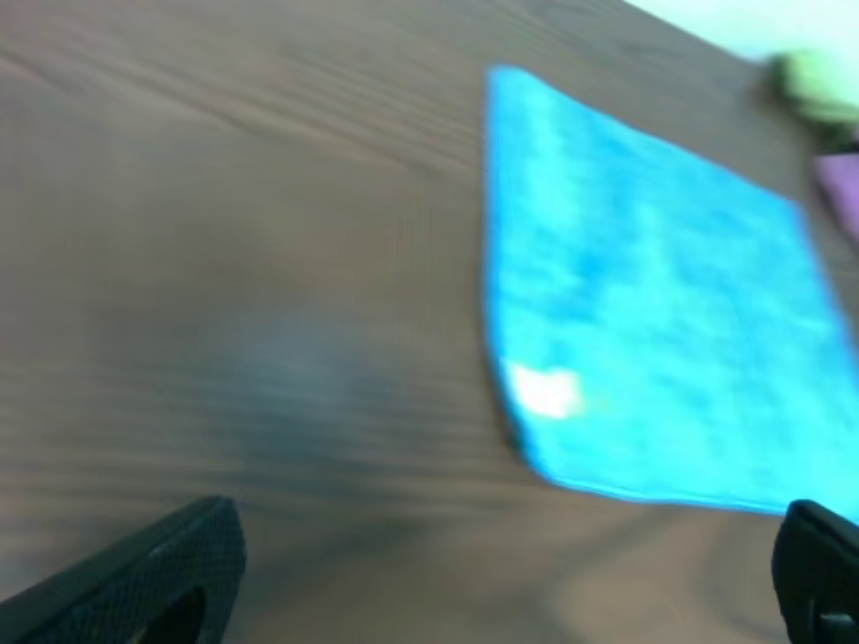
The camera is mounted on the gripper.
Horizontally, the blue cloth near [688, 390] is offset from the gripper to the right.
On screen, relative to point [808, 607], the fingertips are higher.
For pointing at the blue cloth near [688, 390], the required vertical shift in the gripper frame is down.
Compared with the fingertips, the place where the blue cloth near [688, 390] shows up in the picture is higher.
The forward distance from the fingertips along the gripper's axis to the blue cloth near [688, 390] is 0.208 metres.
